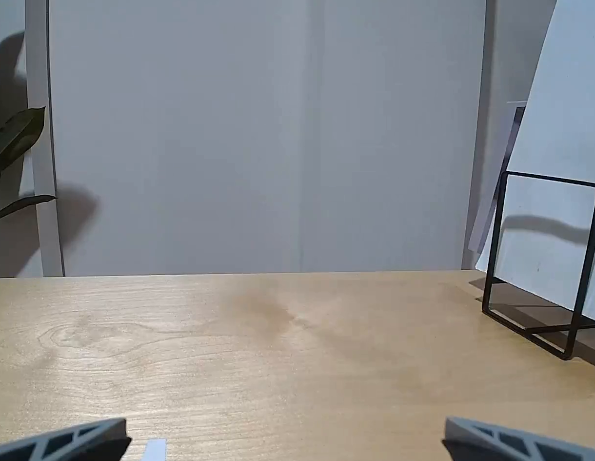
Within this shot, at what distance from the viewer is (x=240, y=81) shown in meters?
1.501

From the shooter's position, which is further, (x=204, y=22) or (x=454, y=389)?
(x=204, y=22)

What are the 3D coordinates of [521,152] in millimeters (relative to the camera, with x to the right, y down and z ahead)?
(234, -85, 493)

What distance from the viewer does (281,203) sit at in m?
1.588

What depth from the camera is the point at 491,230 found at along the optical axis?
19.40 inches

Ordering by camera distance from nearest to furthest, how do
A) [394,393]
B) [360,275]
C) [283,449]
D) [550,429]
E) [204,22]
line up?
[283,449] → [550,429] → [394,393] → [360,275] → [204,22]

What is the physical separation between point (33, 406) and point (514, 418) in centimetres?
30.2

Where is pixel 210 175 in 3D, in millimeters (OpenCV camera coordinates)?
(-277, -182, 1533)

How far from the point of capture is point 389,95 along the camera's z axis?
140.9cm

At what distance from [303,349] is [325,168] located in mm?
1083

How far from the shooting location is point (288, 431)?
25.9 centimetres

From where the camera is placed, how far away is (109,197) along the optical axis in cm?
148.5

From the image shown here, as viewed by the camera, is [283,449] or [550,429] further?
[550,429]

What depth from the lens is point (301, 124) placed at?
1.557 m

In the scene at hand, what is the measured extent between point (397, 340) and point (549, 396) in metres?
0.128

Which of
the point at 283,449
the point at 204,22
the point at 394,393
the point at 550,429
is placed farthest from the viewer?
the point at 204,22

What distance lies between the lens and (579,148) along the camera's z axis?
0.417m

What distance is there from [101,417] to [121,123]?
134.2 cm

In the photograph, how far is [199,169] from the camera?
4.999 feet

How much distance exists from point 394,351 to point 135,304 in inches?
10.16

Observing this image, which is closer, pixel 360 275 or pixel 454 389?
pixel 454 389

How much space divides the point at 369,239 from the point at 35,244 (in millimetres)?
976

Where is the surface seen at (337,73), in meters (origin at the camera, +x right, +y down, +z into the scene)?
(0.112, -0.446, 1.373)
